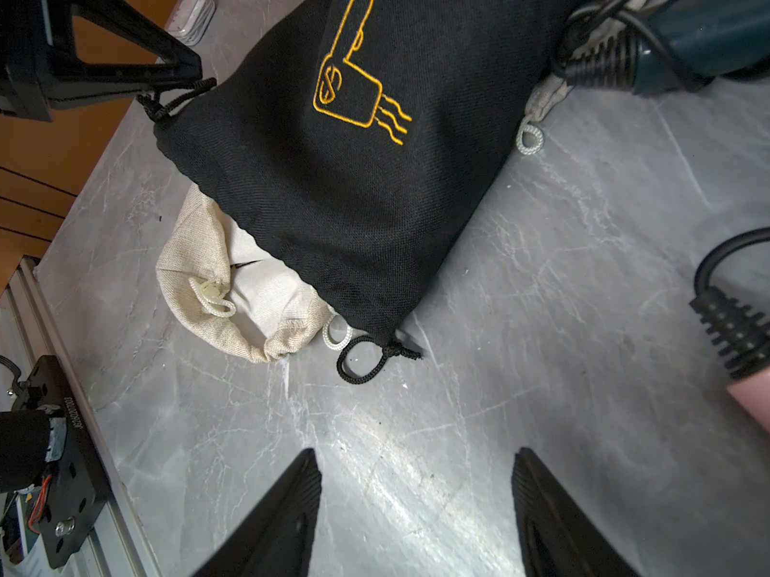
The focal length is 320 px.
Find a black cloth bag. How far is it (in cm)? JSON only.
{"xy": [350, 141], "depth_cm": 15.7}
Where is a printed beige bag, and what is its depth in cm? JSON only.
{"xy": [234, 293], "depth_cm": 25.6}
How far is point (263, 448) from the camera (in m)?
0.213
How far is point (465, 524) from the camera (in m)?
0.155
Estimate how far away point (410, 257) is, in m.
0.156
